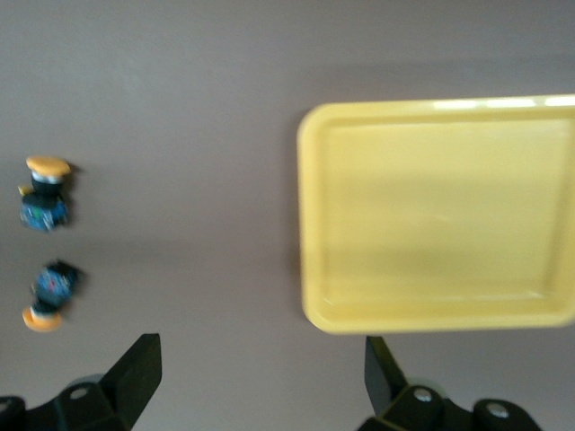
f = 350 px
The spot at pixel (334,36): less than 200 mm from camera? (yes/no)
no

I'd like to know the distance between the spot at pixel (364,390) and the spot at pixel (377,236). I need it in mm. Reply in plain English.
221 mm or so.

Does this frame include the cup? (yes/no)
no

